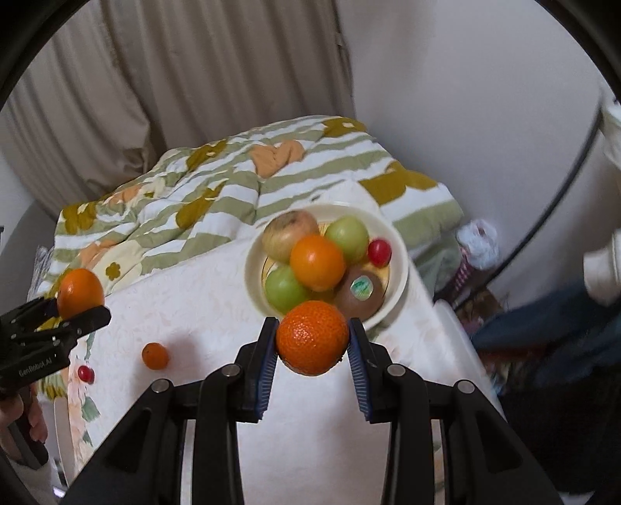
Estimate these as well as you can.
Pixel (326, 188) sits 25.2 inches from the camera.
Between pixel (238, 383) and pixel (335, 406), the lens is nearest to pixel (238, 383).
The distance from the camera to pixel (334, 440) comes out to 7.4 inches.
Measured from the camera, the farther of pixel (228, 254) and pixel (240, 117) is pixel (240, 117).
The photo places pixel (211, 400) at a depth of 2.3 inches.
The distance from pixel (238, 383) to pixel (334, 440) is 7.3 inches.
